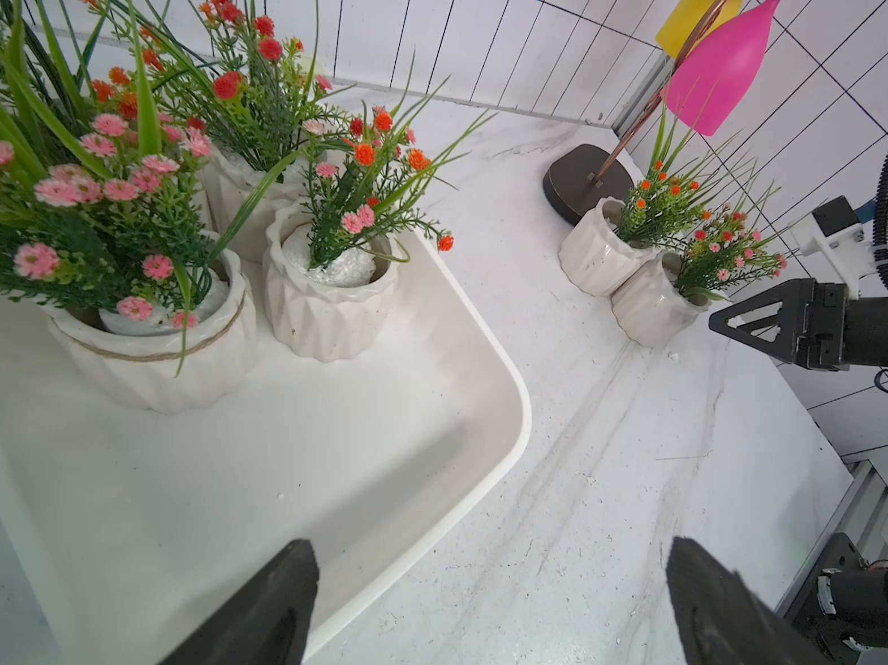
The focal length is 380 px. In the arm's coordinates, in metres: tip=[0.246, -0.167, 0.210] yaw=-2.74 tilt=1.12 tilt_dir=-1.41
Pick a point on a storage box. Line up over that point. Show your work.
Storage box: at (509, 422)
Spot straight below the gripper: (374, 586)
Error right in the picture ~ 0.085 m
Error up in the picture ~ 0.100 m
Picture right, in the arm's axes = (cos(yaw), sin(yaw)) = (cos(-2.74), sin(-2.74)) = (-0.920, -0.391)
Picture up, in the arm's axes = (-sin(yaw), cos(yaw)) = (0.391, -0.920)
Move = error right * picture right + error up * picture up = 0.085 * (-0.920, -0.391) + 0.100 * (0.391, -0.920) = (-0.039, -0.125) m
New position = tip + move = (0.246, -0.167) + (-0.039, -0.125) = (0.207, -0.292) m
Distance to move = sqrt((-0.039)**2 + (-0.125)**2) = 0.131 m
Lined up already (within 0.02 m)? 0.131 >= 0.02, so no
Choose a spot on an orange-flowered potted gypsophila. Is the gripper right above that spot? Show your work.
Orange-flowered potted gypsophila: at (599, 258)
Spot straight below the gripper: (374, 586)
Error right in the picture ~ 0.213 m
Error up in the picture ~ 0.315 m
Picture right, in the arm's axes = (cos(yaw), sin(yaw)) = (cos(-2.74), sin(-2.74)) = (-0.920, -0.391)
Picture up, in the arm's axes = (-sin(yaw), cos(yaw)) = (0.391, -0.920)
Move = error right * picture right + error up * picture up = 0.213 * (-0.920, -0.391) + 0.315 * (0.391, -0.920) = (-0.073, -0.373) m
New position = tip + move = (0.246, -0.167) + (-0.073, -0.373) = (0.173, -0.540) m
Distance to move = sqrt((-0.073)**2 + (-0.373)**2) = 0.380 m
Lined up (within 0.02 m)? 0.380 >= 0.02, so no
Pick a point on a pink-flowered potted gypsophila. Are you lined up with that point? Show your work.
Pink-flowered potted gypsophila: at (647, 309)
Spot straight below the gripper: (374, 586)
Error right in the picture ~ 0.282 m
Error up in the picture ~ 0.272 m
Picture right, in the arm's axes = (cos(yaw), sin(yaw)) = (cos(-2.74), sin(-2.74)) = (-0.920, -0.391)
Picture up, in the arm's axes = (-sin(yaw), cos(yaw)) = (0.391, -0.920)
Move = error right * picture right + error up * picture up = 0.282 * (-0.920, -0.391) + 0.272 * (0.391, -0.920) = (-0.153, -0.361) m
New position = tip + move = (0.246, -0.167) + (-0.153, -0.361) = (0.093, -0.528) m
Distance to move = sqrt((-0.153)**2 + (-0.361)**2) = 0.392 m
Lined up (within 0.02 m)? 0.392 >= 0.02, so no
